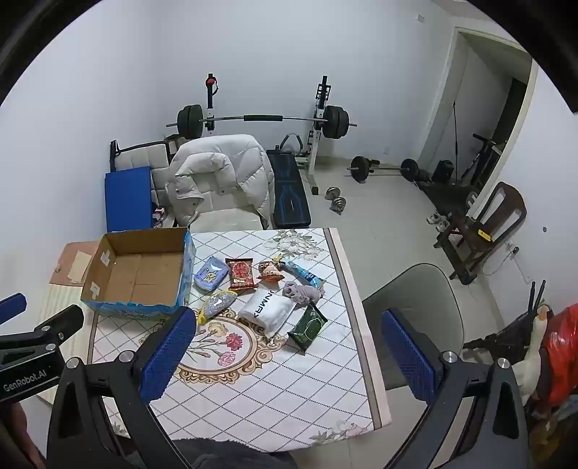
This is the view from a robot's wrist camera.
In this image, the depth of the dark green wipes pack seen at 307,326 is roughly 55.0 centimetres.
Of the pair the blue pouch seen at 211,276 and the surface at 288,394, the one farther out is the blue pouch seen at 211,276.
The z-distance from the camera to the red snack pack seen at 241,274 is 67.0 centimetres.
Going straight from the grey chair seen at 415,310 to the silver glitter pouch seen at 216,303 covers 64.5 centimetres.
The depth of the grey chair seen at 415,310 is 65.3 centimetres.
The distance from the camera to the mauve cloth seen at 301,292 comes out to 65.0 centimetres.
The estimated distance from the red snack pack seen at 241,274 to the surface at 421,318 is 61.1 centimetres.
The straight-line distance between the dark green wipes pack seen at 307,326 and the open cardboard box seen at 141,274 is 56.5 centimetres.
